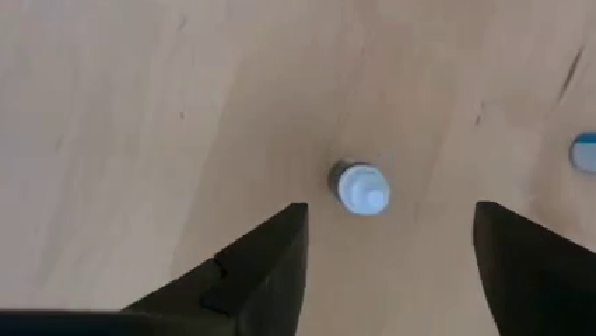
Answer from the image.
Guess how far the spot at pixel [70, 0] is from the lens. About 17.8 centimeters.
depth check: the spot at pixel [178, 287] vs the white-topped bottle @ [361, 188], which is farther That's the white-topped bottle @ [361, 188].
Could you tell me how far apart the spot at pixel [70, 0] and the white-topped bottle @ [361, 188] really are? About 13.5 centimeters apart.
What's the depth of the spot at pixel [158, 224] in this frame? Close to 19.1 centimeters.
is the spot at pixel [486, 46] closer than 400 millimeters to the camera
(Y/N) Y
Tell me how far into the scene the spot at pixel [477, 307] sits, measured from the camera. About 21.3 centimeters.
